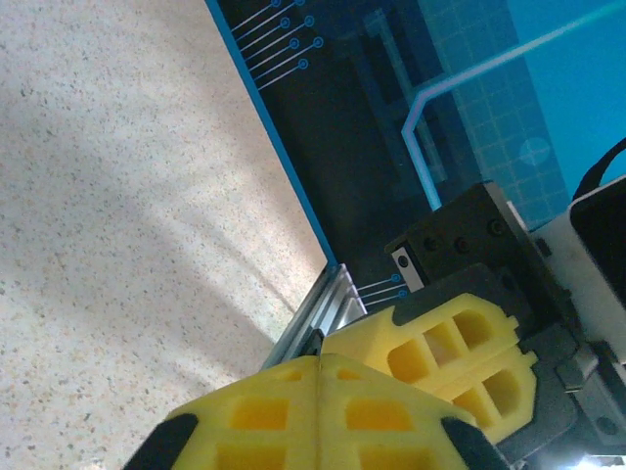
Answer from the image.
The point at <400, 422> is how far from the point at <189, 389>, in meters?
0.305 m.
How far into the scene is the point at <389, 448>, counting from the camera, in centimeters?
5.7 cm.
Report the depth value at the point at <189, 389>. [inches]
12.9 in.
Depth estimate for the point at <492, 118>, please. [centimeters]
60.5 cm.
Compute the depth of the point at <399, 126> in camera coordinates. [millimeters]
650 mm.
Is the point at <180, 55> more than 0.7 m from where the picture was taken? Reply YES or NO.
NO.
